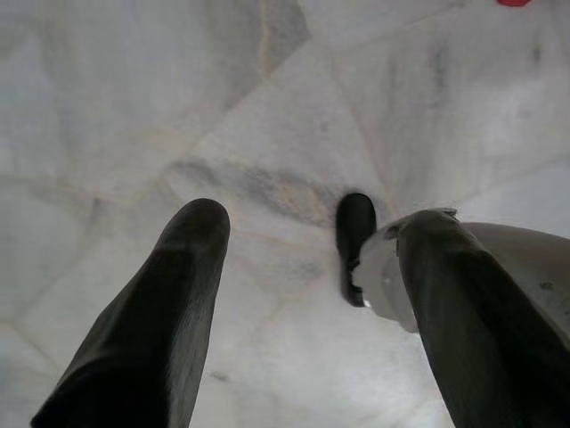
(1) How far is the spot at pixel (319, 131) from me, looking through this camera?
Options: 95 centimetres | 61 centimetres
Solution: 61 centimetres
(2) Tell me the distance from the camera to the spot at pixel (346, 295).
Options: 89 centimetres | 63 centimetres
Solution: 63 centimetres
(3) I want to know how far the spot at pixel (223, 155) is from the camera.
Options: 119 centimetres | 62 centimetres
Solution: 62 centimetres
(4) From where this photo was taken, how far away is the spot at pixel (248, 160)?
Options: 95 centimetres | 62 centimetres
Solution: 62 centimetres
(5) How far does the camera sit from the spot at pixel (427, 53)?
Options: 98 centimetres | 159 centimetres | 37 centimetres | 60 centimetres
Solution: 60 centimetres
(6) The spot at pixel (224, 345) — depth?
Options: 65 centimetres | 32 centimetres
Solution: 65 centimetres
